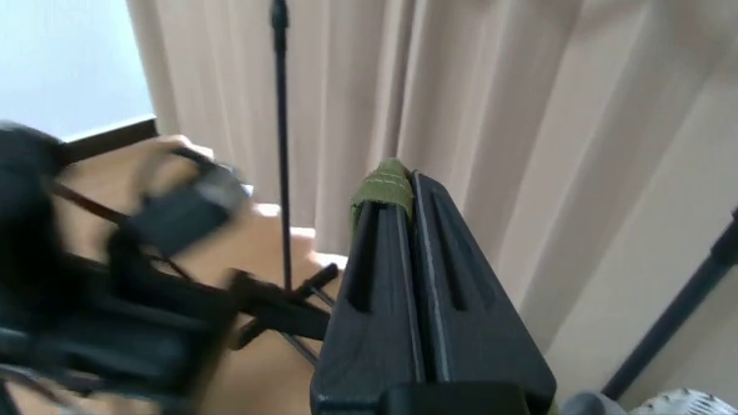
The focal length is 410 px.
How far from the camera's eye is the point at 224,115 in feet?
4.972

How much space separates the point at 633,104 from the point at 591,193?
0.166 metres

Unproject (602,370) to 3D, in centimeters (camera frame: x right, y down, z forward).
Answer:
(48.7, 33.9, 82.5)

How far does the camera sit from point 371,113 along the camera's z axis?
1.017 m

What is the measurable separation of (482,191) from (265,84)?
0.787 metres

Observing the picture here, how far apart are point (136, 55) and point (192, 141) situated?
1.406ft

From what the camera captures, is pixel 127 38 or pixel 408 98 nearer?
pixel 408 98

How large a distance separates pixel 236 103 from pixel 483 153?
94.2 cm

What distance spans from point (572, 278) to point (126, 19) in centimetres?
189.1

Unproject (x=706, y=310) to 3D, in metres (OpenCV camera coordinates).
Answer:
(0.555, 0.170, 0.645)

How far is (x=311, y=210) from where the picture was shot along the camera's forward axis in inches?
54.42

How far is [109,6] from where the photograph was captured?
1.598 m

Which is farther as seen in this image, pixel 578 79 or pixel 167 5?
pixel 167 5

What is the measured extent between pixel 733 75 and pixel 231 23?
1.210 meters

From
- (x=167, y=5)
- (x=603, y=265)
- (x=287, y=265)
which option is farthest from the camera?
(x=167, y=5)

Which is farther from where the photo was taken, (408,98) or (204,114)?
(204,114)

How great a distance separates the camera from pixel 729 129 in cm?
54.3

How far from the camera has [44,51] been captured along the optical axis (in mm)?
1543

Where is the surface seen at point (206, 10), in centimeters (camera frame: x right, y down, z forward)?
(-53.2, -64.7, 131.8)

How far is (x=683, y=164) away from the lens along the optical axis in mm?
608

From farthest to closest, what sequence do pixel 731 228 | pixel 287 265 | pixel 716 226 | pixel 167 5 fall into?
pixel 167 5 > pixel 287 265 > pixel 716 226 > pixel 731 228

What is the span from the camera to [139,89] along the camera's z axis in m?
1.829

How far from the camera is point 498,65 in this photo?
26.78 inches
